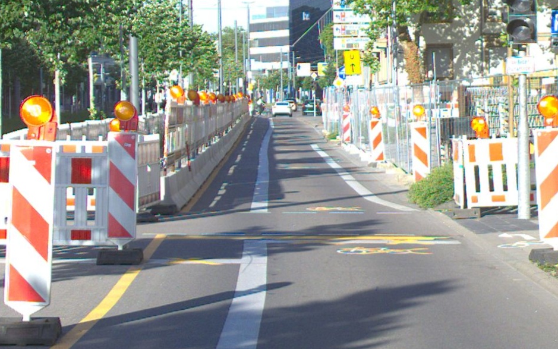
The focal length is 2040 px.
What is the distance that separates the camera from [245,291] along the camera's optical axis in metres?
16.7

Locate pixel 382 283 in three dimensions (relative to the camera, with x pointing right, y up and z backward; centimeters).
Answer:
(89, -93, -1759)

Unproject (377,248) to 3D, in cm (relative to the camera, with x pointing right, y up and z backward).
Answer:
(103, -78, -2141)

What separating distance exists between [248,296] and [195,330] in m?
2.55

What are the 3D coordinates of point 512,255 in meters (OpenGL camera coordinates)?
(2.36, -0.82, -20.58)

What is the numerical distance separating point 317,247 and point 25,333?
9.14m

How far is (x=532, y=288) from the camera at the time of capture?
1723 cm

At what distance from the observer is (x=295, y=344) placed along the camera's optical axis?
1303 centimetres

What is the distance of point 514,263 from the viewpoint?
19.6m

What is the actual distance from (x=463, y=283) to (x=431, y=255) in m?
2.94

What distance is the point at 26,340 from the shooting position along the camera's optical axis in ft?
42.4

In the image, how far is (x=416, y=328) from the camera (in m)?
14.0

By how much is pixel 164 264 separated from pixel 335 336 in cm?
618

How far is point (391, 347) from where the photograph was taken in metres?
12.9

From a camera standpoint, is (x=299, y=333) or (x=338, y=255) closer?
(x=299, y=333)

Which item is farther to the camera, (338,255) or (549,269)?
(338,255)

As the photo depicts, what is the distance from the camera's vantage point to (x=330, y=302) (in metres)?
15.8

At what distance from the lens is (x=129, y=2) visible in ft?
174

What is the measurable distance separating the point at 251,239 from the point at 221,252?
2001mm

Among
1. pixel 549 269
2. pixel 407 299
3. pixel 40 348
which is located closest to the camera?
pixel 40 348

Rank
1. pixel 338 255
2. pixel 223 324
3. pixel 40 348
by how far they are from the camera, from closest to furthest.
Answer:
pixel 40 348
pixel 223 324
pixel 338 255

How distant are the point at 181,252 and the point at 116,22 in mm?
32916
